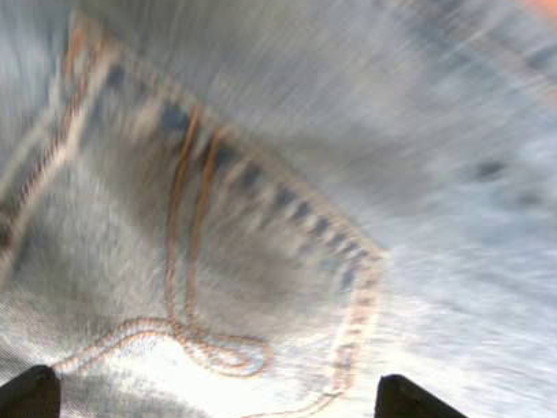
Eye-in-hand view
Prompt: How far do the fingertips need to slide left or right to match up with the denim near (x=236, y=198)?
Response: Maybe 0.6 cm to the right.

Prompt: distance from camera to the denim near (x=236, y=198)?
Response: Approximately 15.3 cm.

